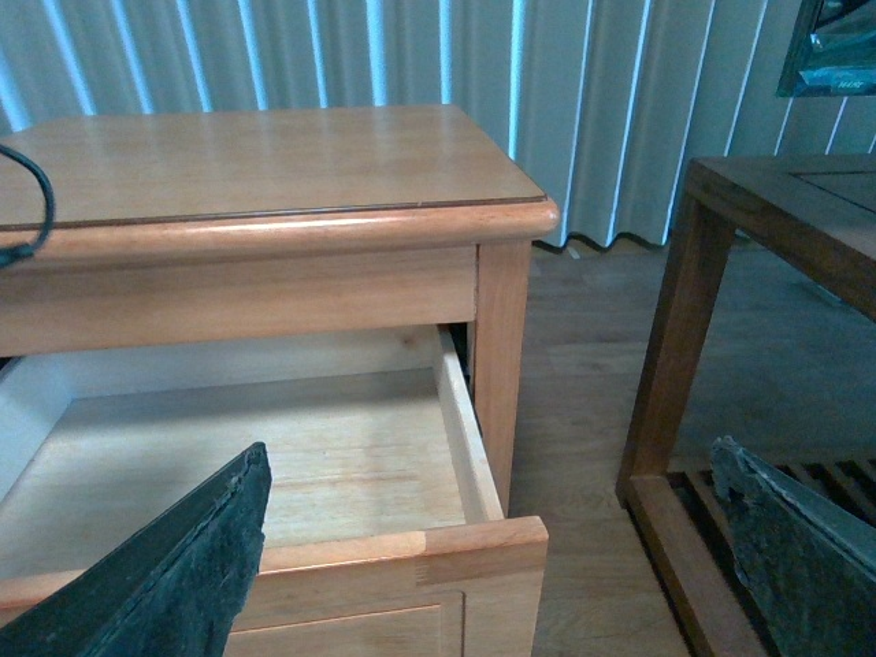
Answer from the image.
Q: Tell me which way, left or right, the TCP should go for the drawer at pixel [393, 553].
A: Left for the drawer at pixel [393, 553].
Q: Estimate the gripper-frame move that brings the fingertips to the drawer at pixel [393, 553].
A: Go 2.8 centimeters to the left, 13.4 centimeters down and 8.4 centimeters forward.
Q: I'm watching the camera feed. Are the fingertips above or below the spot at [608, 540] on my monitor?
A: The fingertips appear above the spot at [608, 540] in the 2D image.
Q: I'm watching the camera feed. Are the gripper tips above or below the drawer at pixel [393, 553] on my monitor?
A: In the frame, the gripper tips are above the drawer at pixel [393, 553].
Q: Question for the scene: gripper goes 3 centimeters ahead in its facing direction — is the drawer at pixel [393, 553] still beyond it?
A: yes
